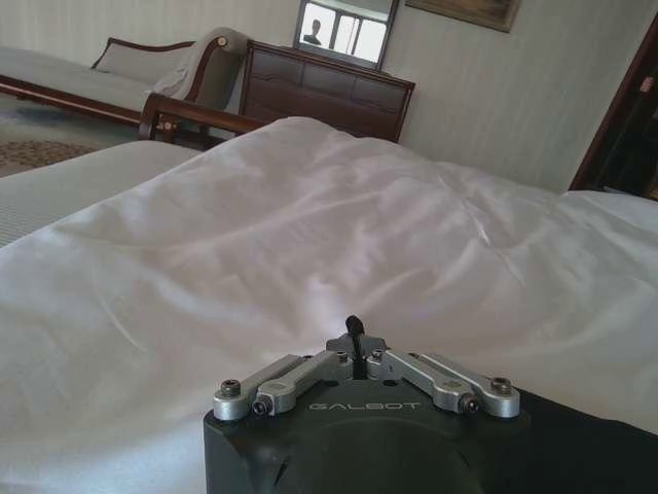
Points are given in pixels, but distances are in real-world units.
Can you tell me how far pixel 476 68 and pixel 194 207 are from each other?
10.723 ft

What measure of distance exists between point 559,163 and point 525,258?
3.279m

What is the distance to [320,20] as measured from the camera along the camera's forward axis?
3016 millimetres

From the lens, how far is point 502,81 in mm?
3139

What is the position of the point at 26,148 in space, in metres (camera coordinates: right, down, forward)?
(-1.728, -0.589, 2.279)

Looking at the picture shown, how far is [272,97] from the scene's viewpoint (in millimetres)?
2814

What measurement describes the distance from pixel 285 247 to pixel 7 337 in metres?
0.246

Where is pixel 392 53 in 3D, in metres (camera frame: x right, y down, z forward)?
(0.472, -1.536, 3.106)

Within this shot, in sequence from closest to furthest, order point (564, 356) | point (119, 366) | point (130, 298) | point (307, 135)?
point (119, 366)
point (130, 298)
point (564, 356)
point (307, 135)

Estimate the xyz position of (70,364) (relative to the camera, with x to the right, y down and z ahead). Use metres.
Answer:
(-0.126, 0.054, 0.194)

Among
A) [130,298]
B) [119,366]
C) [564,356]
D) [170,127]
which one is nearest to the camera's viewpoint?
[119,366]

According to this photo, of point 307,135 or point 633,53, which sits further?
point 633,53

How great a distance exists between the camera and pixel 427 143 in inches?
131.87

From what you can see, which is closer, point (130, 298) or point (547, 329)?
point (130, 298)

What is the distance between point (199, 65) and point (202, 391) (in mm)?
2729

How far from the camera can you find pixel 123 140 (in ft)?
9.439

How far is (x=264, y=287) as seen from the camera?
32.8cm

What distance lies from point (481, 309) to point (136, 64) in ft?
11.513

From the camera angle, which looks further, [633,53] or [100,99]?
[633,53]

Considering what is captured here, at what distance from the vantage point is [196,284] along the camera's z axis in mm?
297

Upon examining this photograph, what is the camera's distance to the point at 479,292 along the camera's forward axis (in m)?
0.445

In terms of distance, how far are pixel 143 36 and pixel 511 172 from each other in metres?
3.166

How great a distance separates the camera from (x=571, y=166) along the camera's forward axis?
132.17 inches
